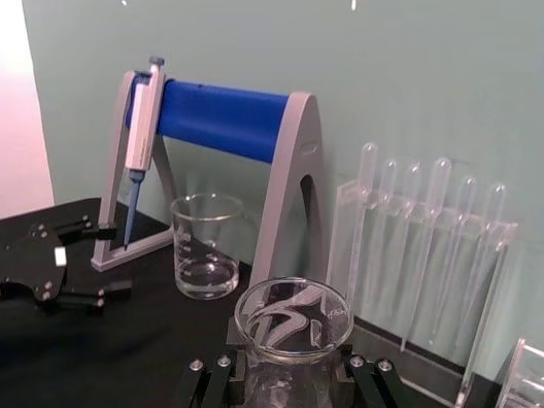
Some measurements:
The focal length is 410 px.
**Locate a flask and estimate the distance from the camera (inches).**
column 293, row 327, 6.5 inches

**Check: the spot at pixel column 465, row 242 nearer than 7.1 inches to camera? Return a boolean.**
False

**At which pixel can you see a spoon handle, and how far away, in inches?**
I can't tell, because I don't see any spoon handle.

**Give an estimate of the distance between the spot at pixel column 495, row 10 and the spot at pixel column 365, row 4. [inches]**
Best guess: 4.8 inches.

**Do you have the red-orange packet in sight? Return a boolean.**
False

